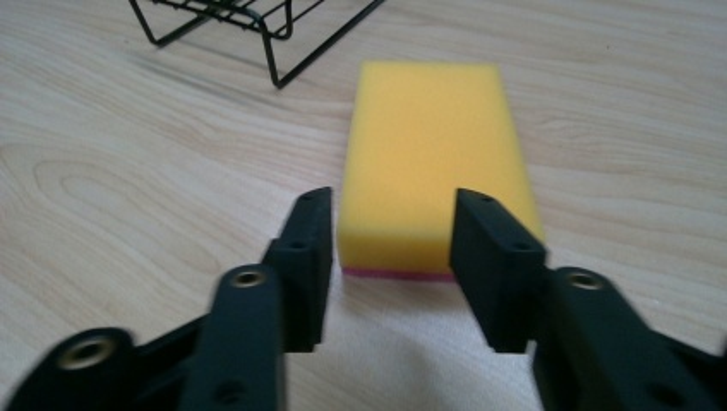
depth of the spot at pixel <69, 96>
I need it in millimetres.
227 millimetres

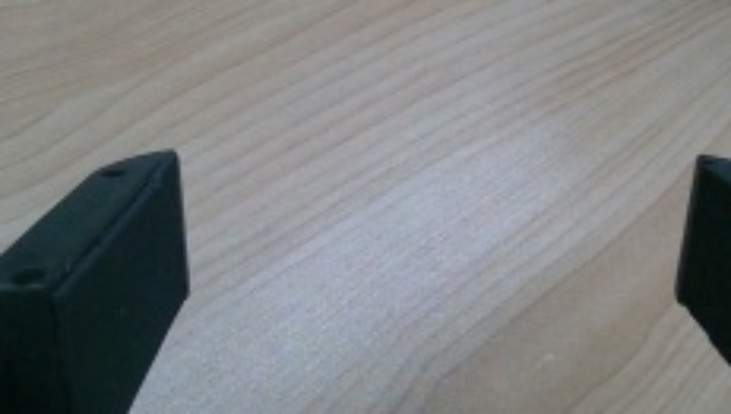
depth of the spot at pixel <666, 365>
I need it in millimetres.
157 millimetres

